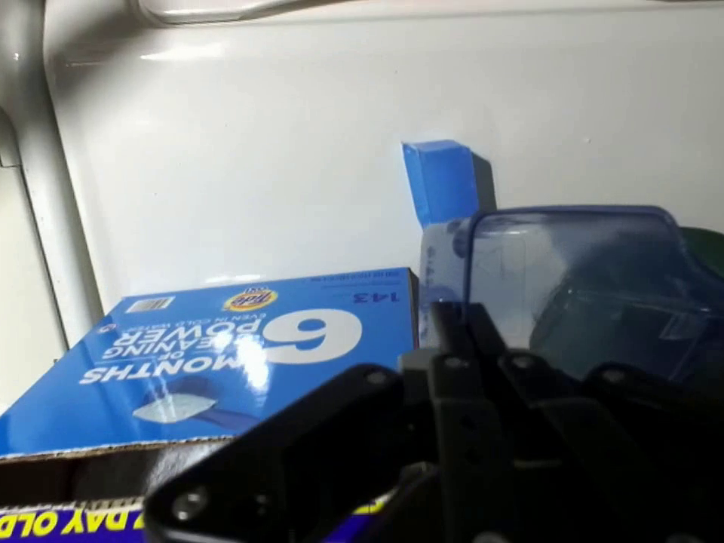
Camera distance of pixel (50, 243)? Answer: 519 millimeters
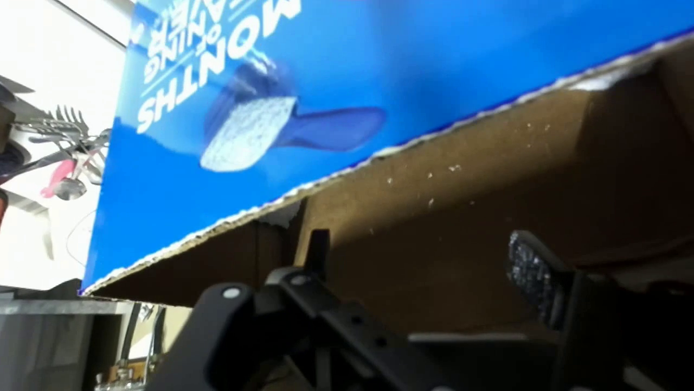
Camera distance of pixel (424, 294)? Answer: 271 millimeters
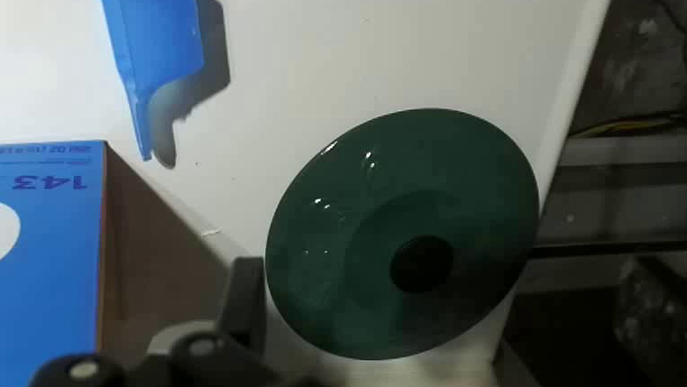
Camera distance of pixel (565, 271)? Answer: 1986 millimeters
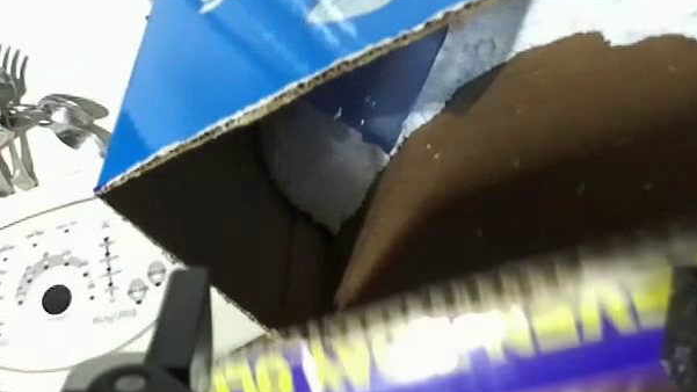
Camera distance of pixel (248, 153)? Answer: 429 millimeters
